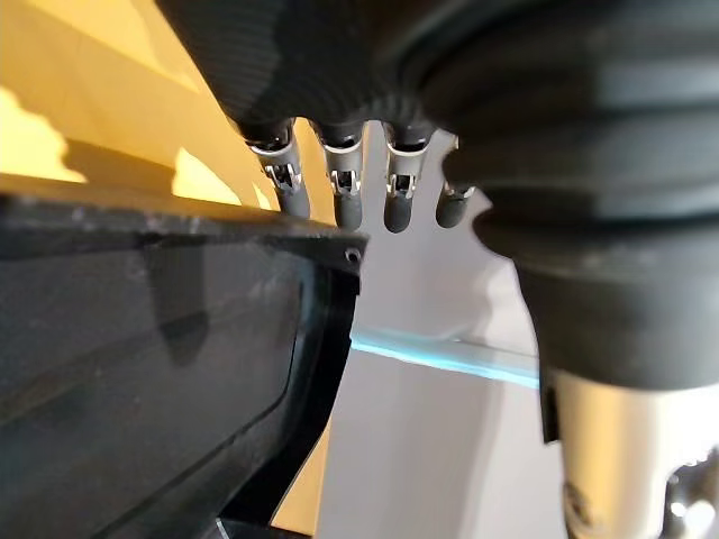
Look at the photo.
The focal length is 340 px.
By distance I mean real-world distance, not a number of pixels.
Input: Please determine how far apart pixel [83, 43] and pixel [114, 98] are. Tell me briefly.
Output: Looks like 1.9 centimetres.
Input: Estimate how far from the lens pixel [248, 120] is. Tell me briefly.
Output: About 8.5 centimetres.
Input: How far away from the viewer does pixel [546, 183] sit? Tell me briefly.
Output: Roughly 4.6 centimetres from the viewpoint.
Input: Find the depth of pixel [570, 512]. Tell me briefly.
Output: Close to 6.3 centimetres.
